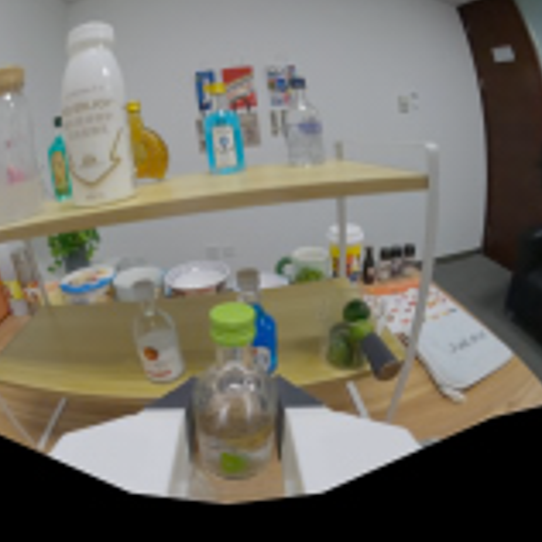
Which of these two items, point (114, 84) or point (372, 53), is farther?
point (372, 53)

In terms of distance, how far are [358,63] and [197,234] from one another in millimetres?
1750

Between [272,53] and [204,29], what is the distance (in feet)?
1.66

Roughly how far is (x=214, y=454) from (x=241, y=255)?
2060 millimetres

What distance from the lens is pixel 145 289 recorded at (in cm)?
22.7

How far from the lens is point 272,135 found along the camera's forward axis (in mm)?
1856

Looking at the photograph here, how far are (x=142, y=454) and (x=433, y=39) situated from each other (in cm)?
300.7

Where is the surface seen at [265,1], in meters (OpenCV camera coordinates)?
(0.053, -1.863, 1.459)

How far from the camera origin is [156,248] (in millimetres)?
2029

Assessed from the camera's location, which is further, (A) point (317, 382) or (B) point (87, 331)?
(B) point (87, 331)

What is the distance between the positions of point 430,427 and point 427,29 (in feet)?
9.42

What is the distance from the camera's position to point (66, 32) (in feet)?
4.12

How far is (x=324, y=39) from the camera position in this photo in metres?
1.63

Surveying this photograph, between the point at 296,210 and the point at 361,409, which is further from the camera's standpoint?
the point at 296,210

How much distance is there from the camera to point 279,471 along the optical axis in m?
0.31

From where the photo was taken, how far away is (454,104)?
6.402 feet

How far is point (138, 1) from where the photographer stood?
1.29 m

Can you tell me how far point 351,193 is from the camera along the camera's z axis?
0.621ft

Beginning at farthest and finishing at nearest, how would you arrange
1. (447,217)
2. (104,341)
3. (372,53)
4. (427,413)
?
(447,217)
(372,53)
(427,413)
(104,341)

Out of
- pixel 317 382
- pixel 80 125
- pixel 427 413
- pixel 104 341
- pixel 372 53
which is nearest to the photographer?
pixel 80 125

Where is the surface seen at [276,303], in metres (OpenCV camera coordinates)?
(0.007, 0.043, 0.390)

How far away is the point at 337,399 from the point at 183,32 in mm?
2174

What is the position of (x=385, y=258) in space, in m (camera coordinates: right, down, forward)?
(0.296, -0.024, 0.730)
